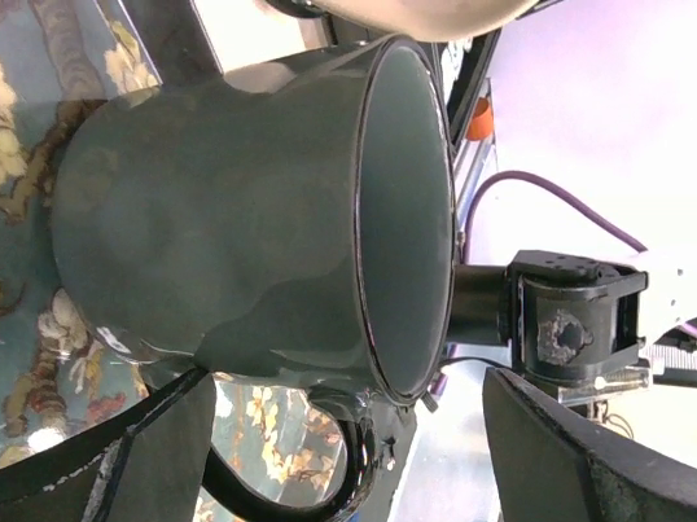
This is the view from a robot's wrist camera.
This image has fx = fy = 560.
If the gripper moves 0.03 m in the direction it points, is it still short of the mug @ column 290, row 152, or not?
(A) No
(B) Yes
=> A
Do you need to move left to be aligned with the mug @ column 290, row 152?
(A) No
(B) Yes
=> B
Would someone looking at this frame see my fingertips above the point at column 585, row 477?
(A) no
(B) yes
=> B
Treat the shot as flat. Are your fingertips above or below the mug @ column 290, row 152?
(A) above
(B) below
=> B
